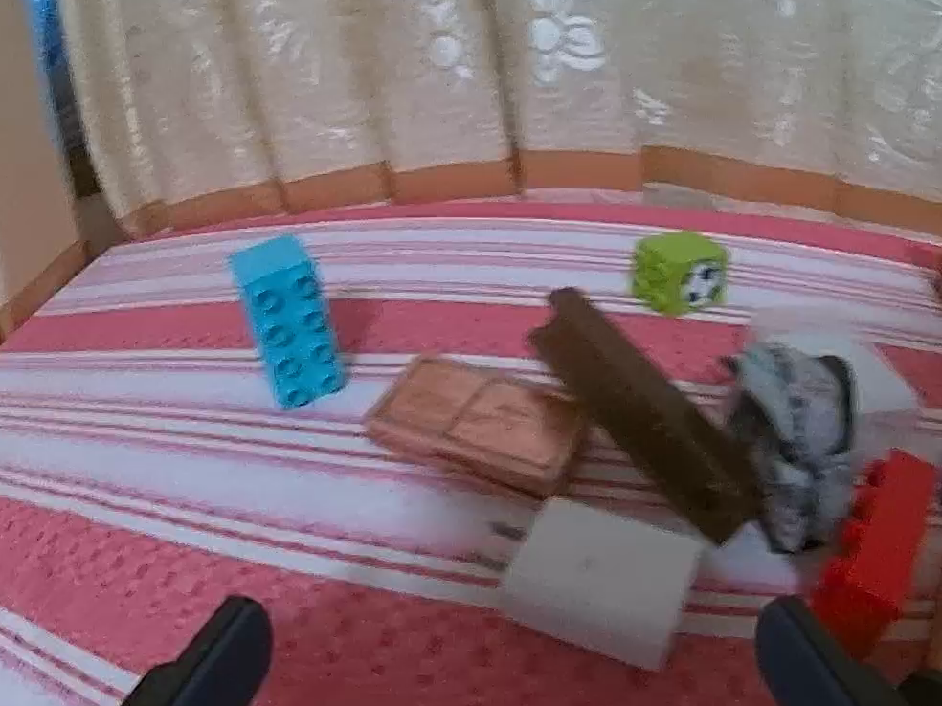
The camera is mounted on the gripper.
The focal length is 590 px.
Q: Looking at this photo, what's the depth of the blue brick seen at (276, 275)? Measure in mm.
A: about 203 mm
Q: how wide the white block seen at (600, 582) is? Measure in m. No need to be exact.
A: about 0.05 m
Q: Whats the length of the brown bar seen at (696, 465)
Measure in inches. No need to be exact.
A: about 4 in
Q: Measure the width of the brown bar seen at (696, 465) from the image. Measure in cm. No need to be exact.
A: about 3 cm
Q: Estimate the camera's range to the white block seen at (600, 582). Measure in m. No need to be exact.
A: about 0.15 m
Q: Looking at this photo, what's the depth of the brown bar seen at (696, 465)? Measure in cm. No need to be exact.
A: about 17 cm
